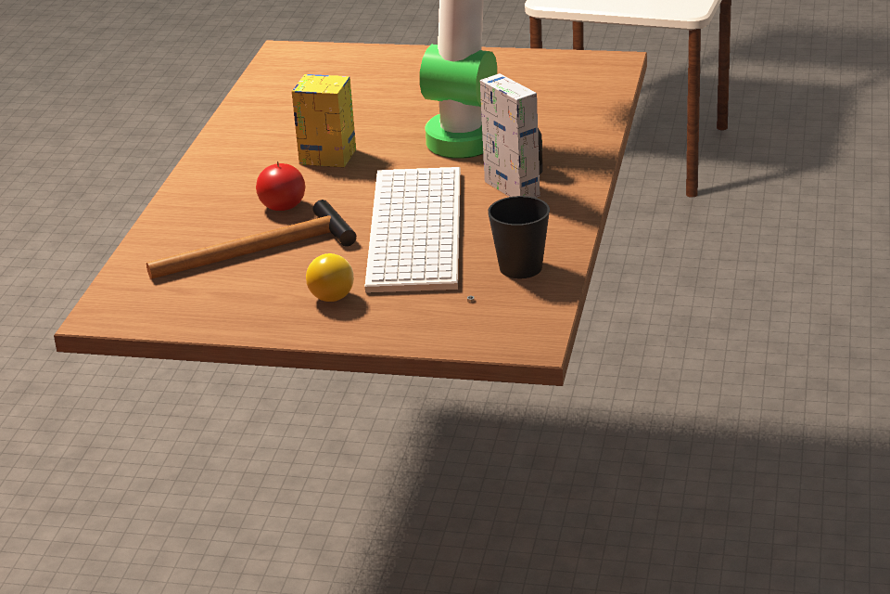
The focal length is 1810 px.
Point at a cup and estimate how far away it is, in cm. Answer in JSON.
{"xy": [519, 234], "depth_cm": 250.3}
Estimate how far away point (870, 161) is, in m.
4.475
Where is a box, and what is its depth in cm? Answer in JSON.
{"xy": [510, 136], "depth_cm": 270.6}
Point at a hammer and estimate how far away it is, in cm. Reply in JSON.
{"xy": [259, 242], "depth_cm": 264.4}
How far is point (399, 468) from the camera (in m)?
3.476
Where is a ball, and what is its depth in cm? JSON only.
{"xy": [329, 277], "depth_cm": 248.2}
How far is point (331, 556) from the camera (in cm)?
325.7
